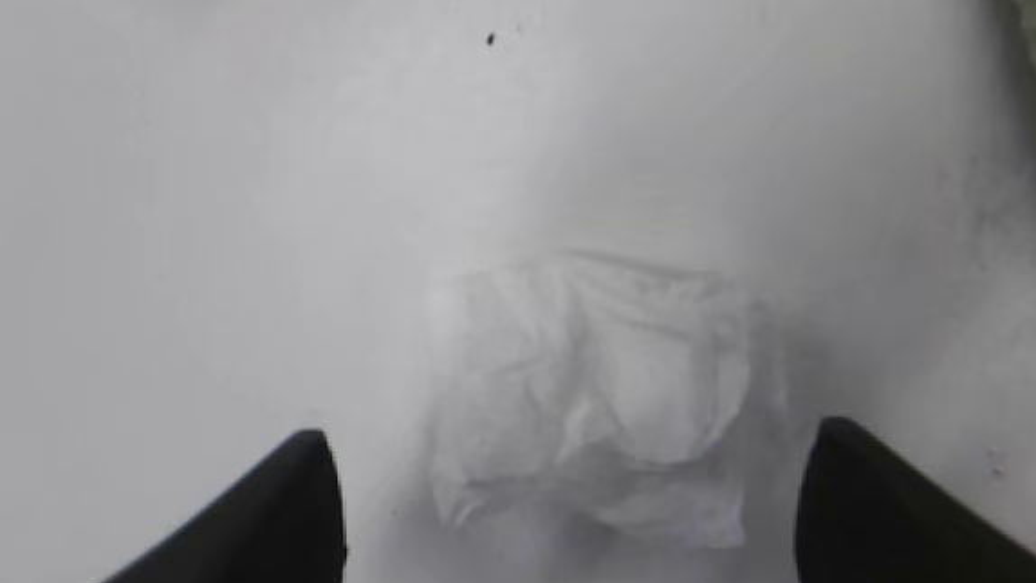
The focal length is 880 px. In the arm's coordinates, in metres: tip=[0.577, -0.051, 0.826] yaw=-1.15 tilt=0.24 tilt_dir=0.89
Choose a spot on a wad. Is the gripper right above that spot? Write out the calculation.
Wad: at (594, 392)
Where the gripper would land: (590, 423)
Gap right in the image ≈ 0.000 m
Gap up in the image ≈ 0.005 m
Image right, in the arm's axes = (cos(yaw), sin(yaw)) = (cos(-1.15), sin(-1.15)) = (0.408, -0.913)
Image up, in the arm's axes = (-sin(yaw), cos(yaw)) = (0.913, 0.408)
Move = gap right · image right + gap up · image up = 0.000 · (0.408, -0.913) + 0.005 · (0.913, 0.408) = (0.005, 0.002) m
New position = tip + move = (0.577, -0.051) + (0.005, 0.002) = (0.582, -0.049) m
Distance to move = √(0.005² + 0.002²) = 0.005 m
Lined up (within 0.02 m)? 0.005 < 0.02, so yes
